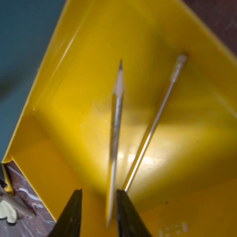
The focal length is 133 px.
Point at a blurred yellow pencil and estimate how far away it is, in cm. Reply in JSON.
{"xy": [116, 123], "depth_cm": 14.2}
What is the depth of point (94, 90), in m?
0.15
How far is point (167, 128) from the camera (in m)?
0.12
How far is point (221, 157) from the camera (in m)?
0.11
